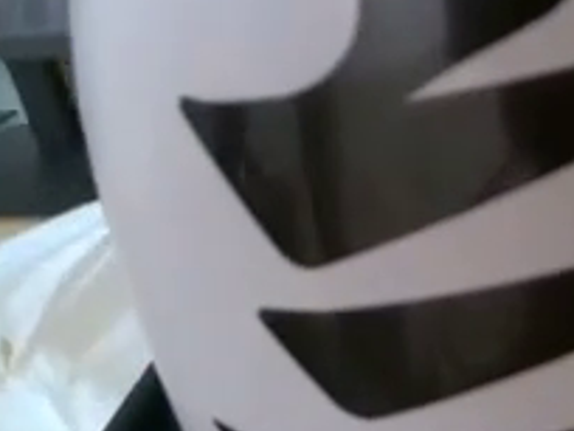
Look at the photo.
The point at 257,257 — depth? Tell me briefly. -> The range from the camera to the point at 257,257 is 2.3 inches.
In this image, is the point at 536,252 over 1.2 inches away from the camera? -> Yes.
Depth reading at the point at 215,316? Tell me briefly. -> In this image, the depth of the point at 215,316 is roughly 2.5 inches.
Find the depth of the point at 223,412. Tell me briefly. -> Along the camera's viewing axis, the point at 223,412 is 2.7 inches out.
How far would I have to move to get from the point at 116,54 to the point at 215,316 in a straight line? Tell me briefly. -> A string stretched from the point at 116,54 to the point at 215,316 would measure 0.7 inches.
How far away does the point at 116,54 sit from the point where this was shot? Tell me briefly. -> The point at 116,54 is at a depth of 2.4 inches.
